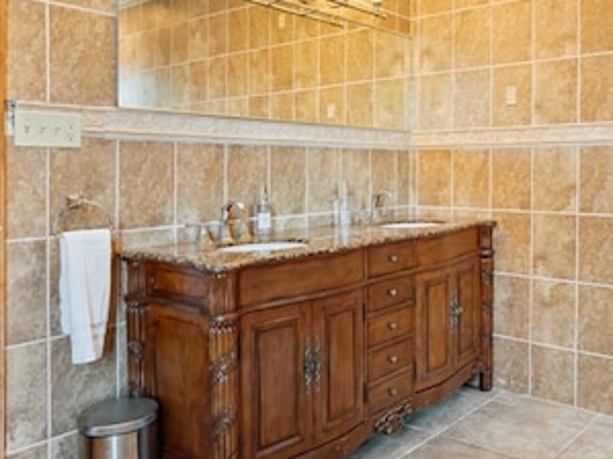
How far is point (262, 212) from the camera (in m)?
2.608
